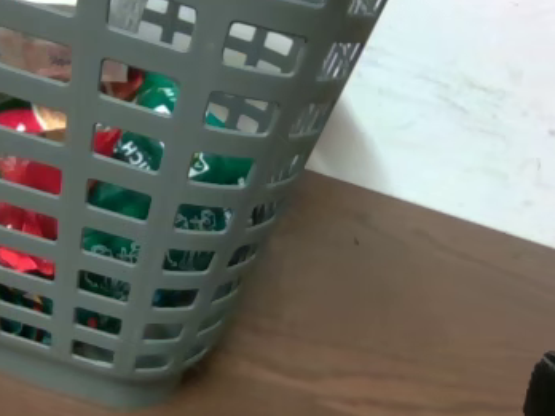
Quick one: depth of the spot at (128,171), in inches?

7.0 inches

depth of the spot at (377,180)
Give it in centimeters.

63.3 centimeters

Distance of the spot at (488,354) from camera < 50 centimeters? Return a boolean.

true

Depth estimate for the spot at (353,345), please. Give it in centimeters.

38.3 centimeters

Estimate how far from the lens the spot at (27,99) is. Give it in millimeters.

164 millimeters

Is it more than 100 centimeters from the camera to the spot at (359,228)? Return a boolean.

false

